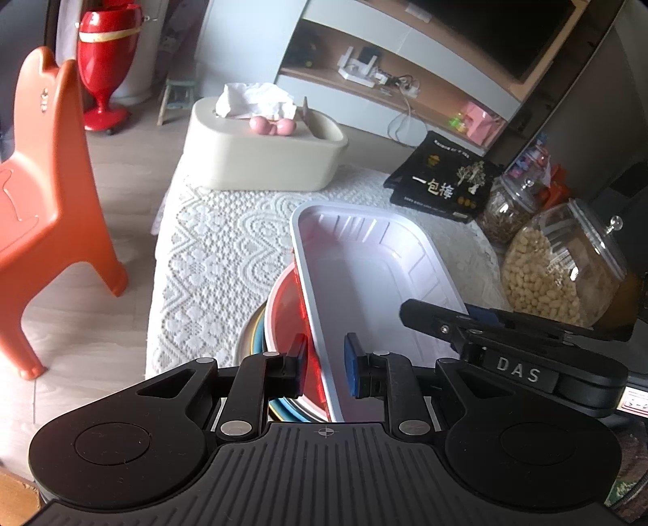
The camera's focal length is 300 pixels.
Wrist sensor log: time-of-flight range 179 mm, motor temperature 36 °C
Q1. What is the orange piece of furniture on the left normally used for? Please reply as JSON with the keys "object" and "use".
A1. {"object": "chair", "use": "sitting"}

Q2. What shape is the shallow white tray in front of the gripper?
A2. Rectangular with rounded corners

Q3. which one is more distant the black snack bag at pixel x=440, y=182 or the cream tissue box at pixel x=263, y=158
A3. black snack bag

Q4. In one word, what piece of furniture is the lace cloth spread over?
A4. Table

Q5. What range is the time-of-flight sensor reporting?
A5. The time-of-flight sensor is reporting a range of 179 mm.

